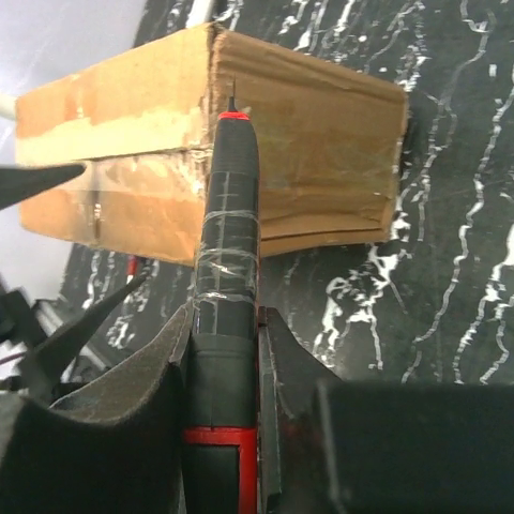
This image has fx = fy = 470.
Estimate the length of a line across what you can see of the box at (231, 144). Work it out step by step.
Actual span ≈ 35.1 cm
Edges: (16, 144), (399, 144)
Span in the image = 399 − 16 = 383 px
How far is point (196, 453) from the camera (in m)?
0.11
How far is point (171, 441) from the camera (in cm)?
9.9
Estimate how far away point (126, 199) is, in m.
0.32
